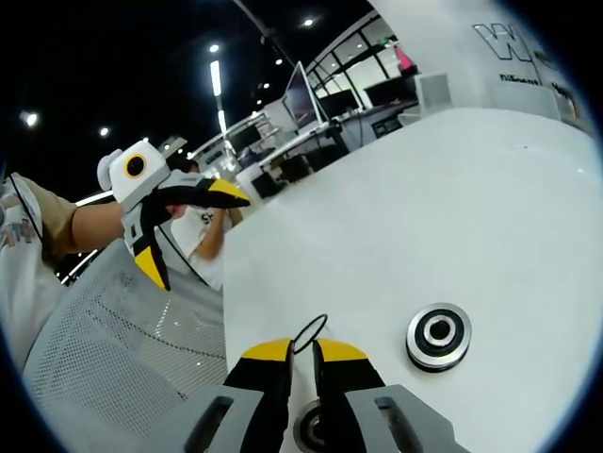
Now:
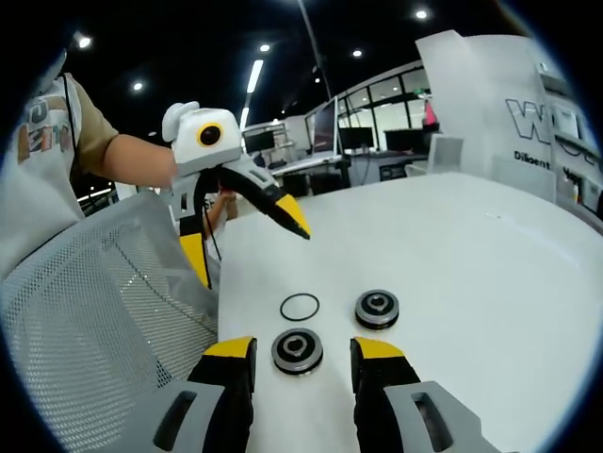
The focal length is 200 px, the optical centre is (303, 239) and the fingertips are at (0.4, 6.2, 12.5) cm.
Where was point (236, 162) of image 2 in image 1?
[168, 179]
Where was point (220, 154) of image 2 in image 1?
[151, 178]
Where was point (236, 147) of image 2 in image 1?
[161, 167]
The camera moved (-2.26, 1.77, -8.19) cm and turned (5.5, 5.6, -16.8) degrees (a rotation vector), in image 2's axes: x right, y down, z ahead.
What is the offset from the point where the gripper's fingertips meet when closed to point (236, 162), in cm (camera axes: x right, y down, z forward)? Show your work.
Match in image 1: (168, 179)
Lens distortion: too large to triangulate
Estimated depth ~ 21.3 cm
Right of the camera ~ -7.9 cm
Down from the camera ~ -9.1 cm
From the fingertips = (right, down, depth) - fingertips = (-7.9, -9.1, 21.3) - (0.4, 6.2, 12.5) = (-8.3, -15.3, 8.8) cm
Between the fingers? no
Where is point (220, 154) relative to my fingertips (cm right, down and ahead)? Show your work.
Match in image 1: (151, 178)
Lens distortion: too large to triangulate
Estimated depth ~ 19.2 cm
Right of the camera ~ -9.1 cm
Down from the camera ~ -9.4 cm
From the fingertips = (right, down, depth) - fingertips = (-9.1, -9.4, 19.2) - (0.4, 6.2, 12.5) = (-9.5, -15.6, 6.7) cm
Between the fingers? no
